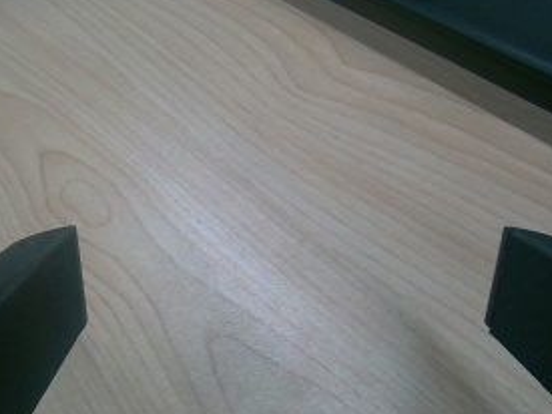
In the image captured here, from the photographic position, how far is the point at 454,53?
6.55 inches

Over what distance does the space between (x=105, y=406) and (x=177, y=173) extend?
0.233 feet

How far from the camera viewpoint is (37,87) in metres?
0.17

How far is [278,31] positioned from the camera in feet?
0.61

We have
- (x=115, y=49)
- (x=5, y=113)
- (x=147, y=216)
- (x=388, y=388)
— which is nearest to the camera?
(x=388, y=388)

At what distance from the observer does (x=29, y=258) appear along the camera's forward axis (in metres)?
0.07

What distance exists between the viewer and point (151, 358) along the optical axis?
0.10 meters

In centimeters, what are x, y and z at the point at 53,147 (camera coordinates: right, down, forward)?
(-7.7, -2.0, 14.6)

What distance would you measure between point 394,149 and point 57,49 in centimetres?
14.4

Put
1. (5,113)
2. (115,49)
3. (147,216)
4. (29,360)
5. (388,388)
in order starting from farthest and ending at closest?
1. (115,49)
2. (5,113)
3. (147,216)
4. (388,388)
5. (29,360)

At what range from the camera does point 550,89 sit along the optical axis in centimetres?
14.5

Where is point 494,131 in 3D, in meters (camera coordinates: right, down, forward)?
(0.072, -0.025, 0.150)

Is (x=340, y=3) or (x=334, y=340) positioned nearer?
(x=334, y=340)

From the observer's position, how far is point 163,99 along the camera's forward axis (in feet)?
0.53

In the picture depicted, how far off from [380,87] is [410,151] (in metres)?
0.03

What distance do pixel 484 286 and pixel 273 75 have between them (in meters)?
0.10

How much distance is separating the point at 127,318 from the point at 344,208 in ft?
0.23

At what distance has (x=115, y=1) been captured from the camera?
0.660ft

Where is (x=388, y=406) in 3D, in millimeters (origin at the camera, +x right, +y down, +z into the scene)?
(25, 45, 100)

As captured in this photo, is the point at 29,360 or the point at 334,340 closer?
the point at 29,360

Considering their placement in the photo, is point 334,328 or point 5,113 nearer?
point 334,328

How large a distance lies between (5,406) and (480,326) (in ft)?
0.34

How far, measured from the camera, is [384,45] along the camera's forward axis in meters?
0.18
